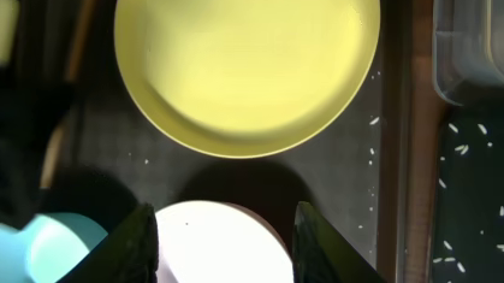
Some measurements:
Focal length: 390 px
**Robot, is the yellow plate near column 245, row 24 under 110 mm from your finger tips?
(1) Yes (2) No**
(2) No

